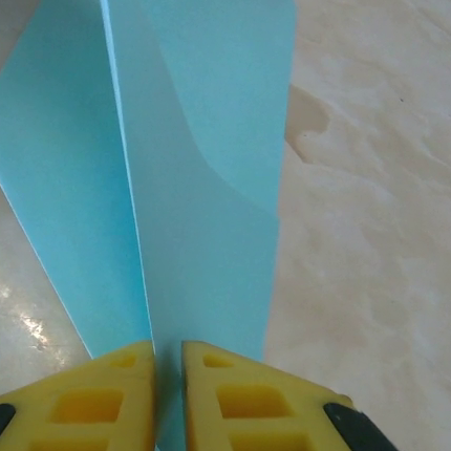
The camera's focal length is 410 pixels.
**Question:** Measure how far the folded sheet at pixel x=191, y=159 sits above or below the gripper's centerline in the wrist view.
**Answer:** Up: 27 mm.

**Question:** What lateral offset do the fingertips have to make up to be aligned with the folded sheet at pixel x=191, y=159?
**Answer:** Right: 7 mm.

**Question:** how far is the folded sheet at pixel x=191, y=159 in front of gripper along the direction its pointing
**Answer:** 61 mm.

